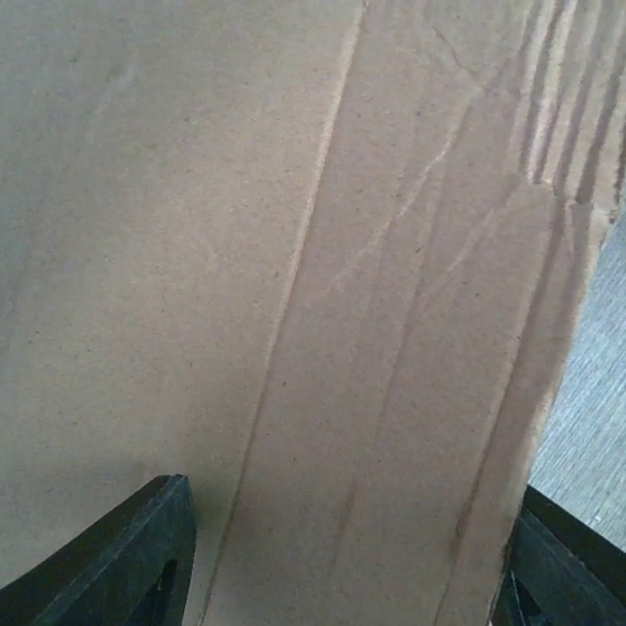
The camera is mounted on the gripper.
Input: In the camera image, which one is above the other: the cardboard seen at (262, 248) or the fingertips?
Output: the cardboard seen at (262, 248)
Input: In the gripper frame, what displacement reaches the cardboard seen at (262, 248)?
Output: left: 1.4 cm, up: 4.2 cm and forward: 2.3 cm
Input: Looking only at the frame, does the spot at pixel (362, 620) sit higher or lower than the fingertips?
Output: lower
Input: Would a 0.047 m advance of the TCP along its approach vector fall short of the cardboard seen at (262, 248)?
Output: no
